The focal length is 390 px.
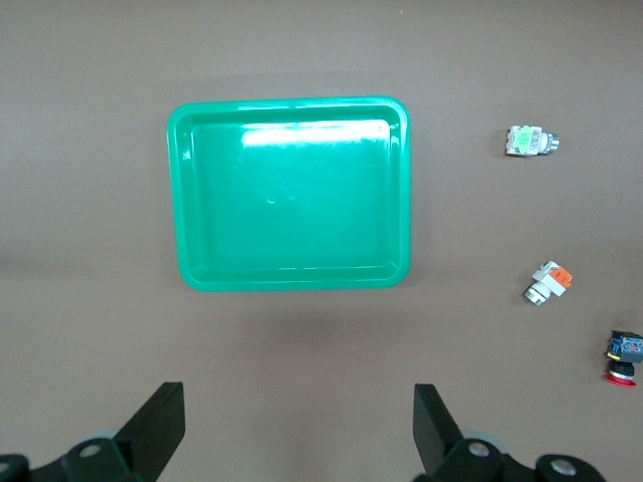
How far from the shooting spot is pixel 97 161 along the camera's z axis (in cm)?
56.8

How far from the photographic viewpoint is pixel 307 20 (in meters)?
0.529

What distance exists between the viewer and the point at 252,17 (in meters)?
0.531

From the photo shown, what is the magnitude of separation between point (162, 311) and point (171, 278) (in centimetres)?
5.6

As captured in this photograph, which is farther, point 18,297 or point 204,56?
point 18,297

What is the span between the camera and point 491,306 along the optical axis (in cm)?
58.7

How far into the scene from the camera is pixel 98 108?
555mm

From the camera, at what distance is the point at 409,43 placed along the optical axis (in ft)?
1.741

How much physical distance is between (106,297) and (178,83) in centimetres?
34.1

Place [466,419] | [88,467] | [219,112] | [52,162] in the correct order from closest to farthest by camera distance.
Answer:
[88,467] → [219,112] → [52,162] → [466,419]

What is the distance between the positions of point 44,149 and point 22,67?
0.113m

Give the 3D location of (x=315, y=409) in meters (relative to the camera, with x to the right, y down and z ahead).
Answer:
(-0.014, 0.262, 0.621)

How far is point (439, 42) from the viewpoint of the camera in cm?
52.9

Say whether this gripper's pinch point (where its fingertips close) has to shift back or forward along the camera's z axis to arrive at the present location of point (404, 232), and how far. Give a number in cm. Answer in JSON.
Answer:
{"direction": "forward", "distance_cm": 38.1}

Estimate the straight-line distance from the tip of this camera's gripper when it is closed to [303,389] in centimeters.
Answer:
48.2

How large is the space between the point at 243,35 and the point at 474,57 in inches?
12.59

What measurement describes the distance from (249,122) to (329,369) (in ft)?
1.281

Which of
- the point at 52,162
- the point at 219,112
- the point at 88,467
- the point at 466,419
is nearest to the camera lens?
the point at 88,467

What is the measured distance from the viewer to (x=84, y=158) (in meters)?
0.567

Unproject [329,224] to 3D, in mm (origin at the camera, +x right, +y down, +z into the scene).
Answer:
(6, -31, 574)

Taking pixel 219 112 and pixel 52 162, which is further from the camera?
pixel 52 162

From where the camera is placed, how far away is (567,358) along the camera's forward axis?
0.598 m

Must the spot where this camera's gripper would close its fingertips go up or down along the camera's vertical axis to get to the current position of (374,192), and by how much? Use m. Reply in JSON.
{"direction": "up", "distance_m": 0.139}

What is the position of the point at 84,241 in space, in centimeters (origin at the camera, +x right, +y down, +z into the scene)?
(-36.5, -0.6, 58.8)

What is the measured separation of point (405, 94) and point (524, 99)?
0.547 feet

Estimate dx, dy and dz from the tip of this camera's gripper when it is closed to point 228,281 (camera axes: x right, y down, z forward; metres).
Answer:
(-0.130, -0.009, 0.406)

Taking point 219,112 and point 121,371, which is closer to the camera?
point 219,112
